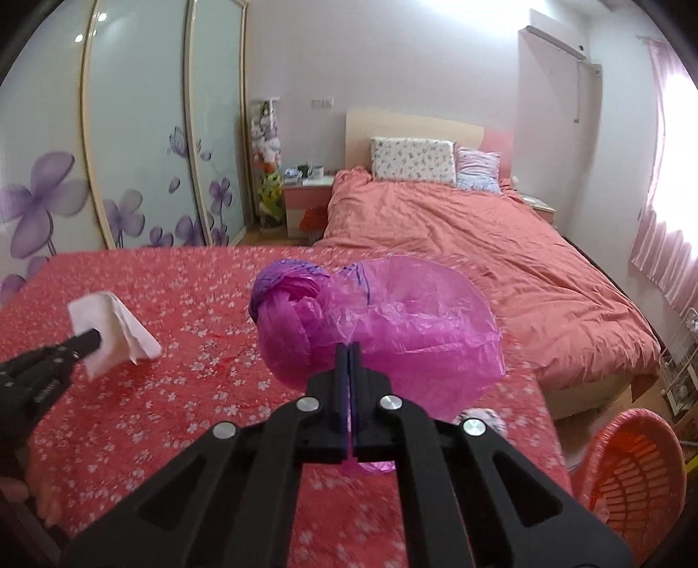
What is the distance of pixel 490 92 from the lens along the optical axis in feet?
5.361

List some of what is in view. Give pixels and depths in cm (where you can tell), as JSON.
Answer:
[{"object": "pink plastic bag", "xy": [393, 323], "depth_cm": 12.3}, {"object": "orange basket", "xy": [633, 472]}]

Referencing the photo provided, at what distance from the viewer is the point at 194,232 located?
152.6 centimetres

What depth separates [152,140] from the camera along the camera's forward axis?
3.119 ft

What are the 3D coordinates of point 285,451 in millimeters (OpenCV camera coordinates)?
(-15, 41, 56)

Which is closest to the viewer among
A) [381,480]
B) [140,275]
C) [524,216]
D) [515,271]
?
[381,480]

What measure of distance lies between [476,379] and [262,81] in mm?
2514

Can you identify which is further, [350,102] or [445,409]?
[350,102]

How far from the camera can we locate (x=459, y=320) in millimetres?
131

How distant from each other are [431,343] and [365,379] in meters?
0.045

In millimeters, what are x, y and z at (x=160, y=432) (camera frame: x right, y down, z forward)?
(-164, 128, 167)

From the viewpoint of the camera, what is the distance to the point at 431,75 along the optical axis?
1631 mm

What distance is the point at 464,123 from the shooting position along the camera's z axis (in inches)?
70.85

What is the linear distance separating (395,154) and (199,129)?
140.8cm

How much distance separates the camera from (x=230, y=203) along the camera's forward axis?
6.361ft

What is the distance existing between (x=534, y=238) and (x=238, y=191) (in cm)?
218.8

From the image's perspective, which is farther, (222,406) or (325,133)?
(325,133)

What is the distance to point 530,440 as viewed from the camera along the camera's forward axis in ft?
0.549
